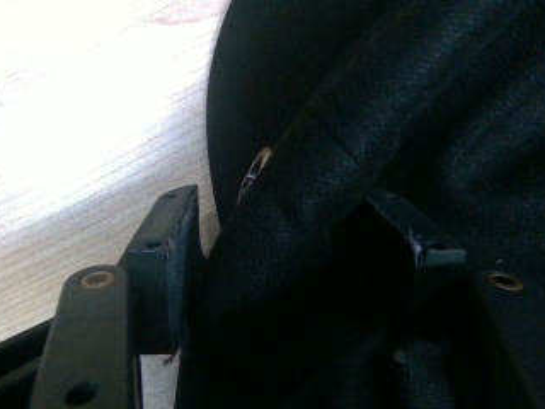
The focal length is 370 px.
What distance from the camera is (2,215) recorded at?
0.364 feet

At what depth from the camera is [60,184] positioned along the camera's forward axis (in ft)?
0.375

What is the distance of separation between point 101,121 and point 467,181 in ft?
0.374

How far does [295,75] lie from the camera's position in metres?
0.112

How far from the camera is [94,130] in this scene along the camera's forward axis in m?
0.116

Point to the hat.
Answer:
(436, 103)

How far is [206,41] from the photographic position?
0.121 metres

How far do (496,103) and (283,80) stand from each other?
6.0 centimetres

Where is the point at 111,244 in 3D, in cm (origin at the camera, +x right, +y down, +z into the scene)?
(-5.3, 1.3, 11.7)

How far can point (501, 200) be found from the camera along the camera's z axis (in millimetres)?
112

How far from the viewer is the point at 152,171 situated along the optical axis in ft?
0.392

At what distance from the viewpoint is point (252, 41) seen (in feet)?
0.357

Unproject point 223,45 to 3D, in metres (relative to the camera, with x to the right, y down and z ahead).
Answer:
(-0.015, -0.048, 0.110)

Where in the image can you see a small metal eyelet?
(254, 167)

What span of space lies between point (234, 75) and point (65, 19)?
6.2 centimetres

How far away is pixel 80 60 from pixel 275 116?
0.220 ft
